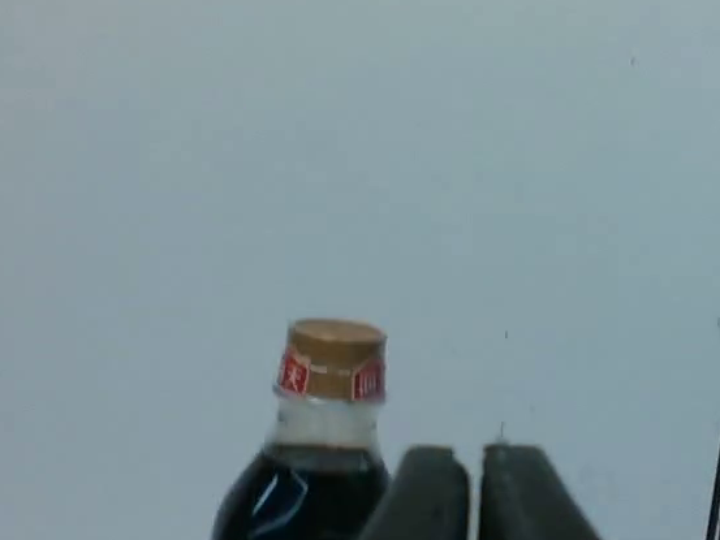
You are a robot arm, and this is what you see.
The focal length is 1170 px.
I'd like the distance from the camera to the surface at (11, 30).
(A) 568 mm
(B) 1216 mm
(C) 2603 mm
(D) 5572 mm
(A) 568 mm
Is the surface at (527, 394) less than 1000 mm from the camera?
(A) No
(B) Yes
(B) Yes
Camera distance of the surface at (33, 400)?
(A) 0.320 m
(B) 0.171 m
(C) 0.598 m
(C) 0.598 m
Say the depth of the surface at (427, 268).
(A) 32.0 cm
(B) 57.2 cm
(B) 57.2 cm
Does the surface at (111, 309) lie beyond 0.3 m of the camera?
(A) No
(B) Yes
(B) Yes
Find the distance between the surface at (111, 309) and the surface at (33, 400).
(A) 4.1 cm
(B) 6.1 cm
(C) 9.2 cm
(B) 6.1 cm
